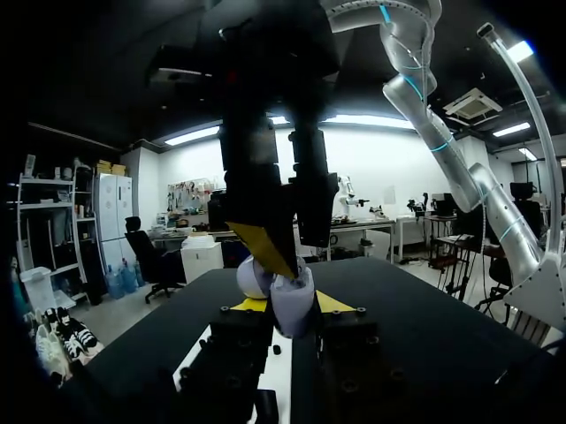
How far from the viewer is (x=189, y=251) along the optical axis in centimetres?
195.2

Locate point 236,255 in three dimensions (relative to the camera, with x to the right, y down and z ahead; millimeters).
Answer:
(-902, 505, 2714)

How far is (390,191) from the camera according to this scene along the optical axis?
2.641 meters

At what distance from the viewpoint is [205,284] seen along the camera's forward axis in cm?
52.3

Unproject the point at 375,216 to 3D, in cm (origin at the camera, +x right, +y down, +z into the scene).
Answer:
(111.7, -8.0, 246.5)

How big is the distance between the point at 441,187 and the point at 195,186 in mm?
5041

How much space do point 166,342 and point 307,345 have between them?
251 millimetres

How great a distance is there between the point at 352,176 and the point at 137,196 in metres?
3.981

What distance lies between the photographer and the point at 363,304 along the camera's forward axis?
0.358 metres

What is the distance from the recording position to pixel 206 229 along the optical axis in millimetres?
2959

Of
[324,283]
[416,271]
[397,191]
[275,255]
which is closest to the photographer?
[275,255]

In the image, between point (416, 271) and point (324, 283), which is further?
point (416, 271)

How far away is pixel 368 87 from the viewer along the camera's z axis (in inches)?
97.95

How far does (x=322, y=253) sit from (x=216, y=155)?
2.607 metres

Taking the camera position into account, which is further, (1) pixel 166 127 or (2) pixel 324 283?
(1) pixel 166 127

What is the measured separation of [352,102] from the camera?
8.922ft

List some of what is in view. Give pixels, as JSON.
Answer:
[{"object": "case", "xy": [291, 303]}]

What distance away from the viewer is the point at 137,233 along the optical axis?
1.443 meters
